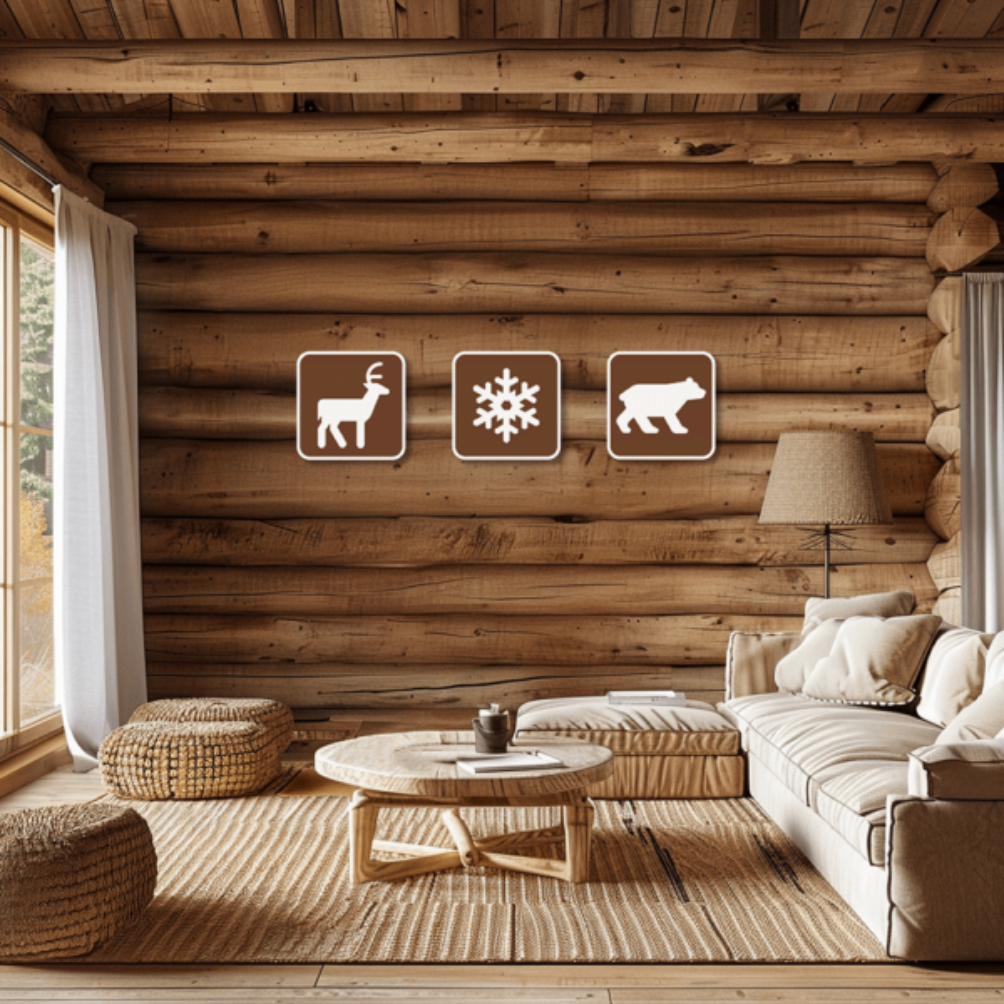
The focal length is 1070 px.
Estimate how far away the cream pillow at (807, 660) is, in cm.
452.0
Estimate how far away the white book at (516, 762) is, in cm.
330.1
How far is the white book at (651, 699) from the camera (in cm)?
461.3
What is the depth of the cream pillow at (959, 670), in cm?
385.9
